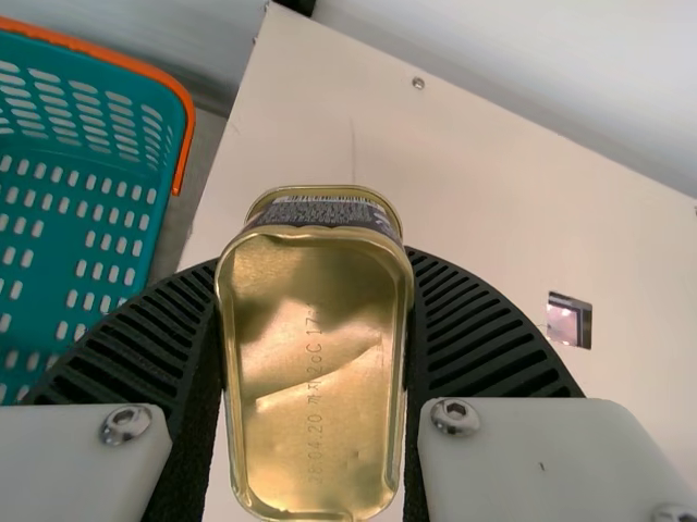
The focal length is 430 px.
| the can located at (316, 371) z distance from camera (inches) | 4 |
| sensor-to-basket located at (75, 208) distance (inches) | 20 |
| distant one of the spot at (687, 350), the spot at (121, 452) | spot at (687, 350) |
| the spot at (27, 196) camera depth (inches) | 20 |
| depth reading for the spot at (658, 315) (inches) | 20 |
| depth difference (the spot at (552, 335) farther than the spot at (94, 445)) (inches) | 15 |
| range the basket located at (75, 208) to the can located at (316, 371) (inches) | 21 |
